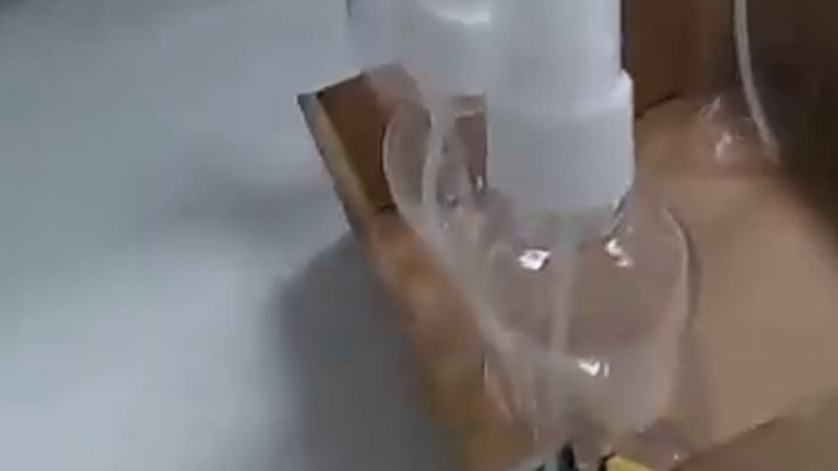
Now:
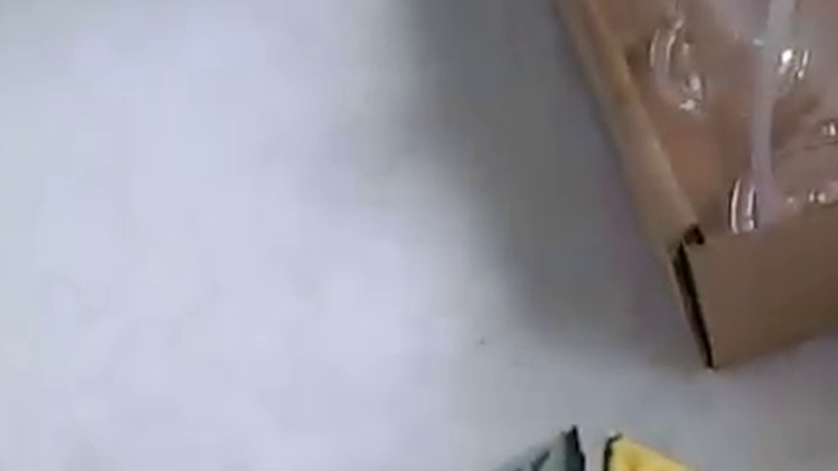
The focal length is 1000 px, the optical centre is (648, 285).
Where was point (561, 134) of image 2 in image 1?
[406, 445]
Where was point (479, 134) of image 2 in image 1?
[336, 450]
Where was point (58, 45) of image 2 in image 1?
out of view
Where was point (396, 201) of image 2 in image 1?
out of view
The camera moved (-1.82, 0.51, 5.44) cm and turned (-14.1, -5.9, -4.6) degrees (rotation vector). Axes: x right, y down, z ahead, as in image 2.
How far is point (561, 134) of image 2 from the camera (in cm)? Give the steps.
In image 1: (406, 445)
Lens distortion: small
Corrected for the turn = (406, 445) rotated by (14.1, 5.9, 4.6) degrees = (512, 181)
Parallax in x = 512 - 561 = -49 px
Pixels from centre = 512 - 648 = -136 px
Depth = (focal length · move right - pixels from centre · move ahead) / parallax = (1000 · (-1.82) - (-136) · 5.44) / (-49) = (-1820 - (-739.84)) / (-49) = -1080.16 / (-49) = 22.0 cm
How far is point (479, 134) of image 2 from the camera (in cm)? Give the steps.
In image 1: (336, 450)
Lens distortion: small
Corrected for the turn = (336, 450) rotated by (14.1, 5.9, 4.6) degrees = (446, 181)
Parallax in y = 181 - 134 = 47 px
Pixels from centre = 181 - 285 = -104 px
Depth = (focal length · move down - pixels from centre · move ahead) / parallax = (1000 · 0.51 - (-104) · 5.44) / 47 = (510 - (-565.76)) / 47 = 1075.76 / 47 = 22.9 cm
